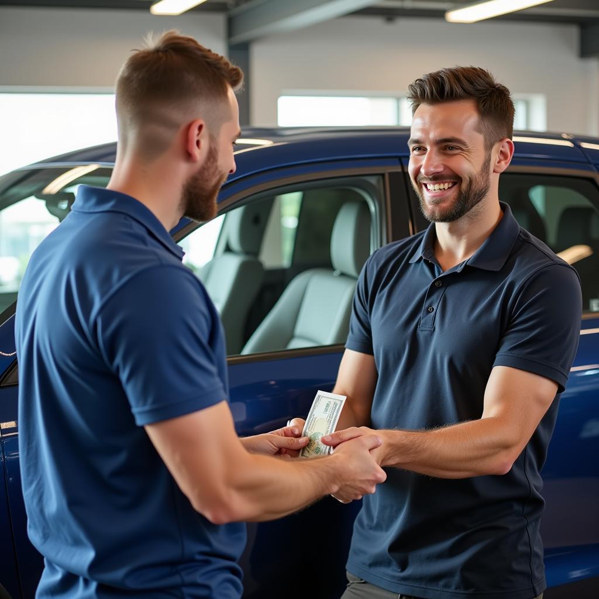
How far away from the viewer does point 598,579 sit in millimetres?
2605

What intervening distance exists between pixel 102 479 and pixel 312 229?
2.85m

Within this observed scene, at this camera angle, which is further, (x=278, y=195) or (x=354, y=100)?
(x=354, y=100)

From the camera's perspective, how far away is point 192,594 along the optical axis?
1360 mm

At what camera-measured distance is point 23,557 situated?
2.02 m

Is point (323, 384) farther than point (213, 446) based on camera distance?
Yes

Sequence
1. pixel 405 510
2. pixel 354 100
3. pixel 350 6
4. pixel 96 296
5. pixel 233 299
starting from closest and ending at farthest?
pixel 96 296 → pixel 405 510 → pixel 233 299 → pixel 350 6 → pixel 354 100

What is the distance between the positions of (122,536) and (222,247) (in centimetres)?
275

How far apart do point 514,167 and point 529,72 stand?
10130 millimetres

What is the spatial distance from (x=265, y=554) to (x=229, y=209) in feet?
3.01

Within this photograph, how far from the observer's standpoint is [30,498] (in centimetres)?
144

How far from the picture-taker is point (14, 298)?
2.25 metres

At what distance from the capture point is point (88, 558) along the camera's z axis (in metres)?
1.34

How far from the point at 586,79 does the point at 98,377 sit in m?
12.4

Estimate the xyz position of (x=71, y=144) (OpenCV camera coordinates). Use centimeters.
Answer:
(-275, -187, 1048)

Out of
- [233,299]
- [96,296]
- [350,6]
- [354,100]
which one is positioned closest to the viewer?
[96,296]

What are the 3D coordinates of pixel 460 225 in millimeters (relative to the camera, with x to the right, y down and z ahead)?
(386, -178, 2090)

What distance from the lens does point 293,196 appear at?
10156 millimetres

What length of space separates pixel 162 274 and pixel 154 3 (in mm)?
8584

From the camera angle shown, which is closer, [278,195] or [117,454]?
[117,454]

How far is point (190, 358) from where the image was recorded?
1.25 metres

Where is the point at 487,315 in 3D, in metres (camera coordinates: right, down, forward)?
(0.42, 0.03, 1.94)

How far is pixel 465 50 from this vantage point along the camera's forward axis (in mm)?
11703
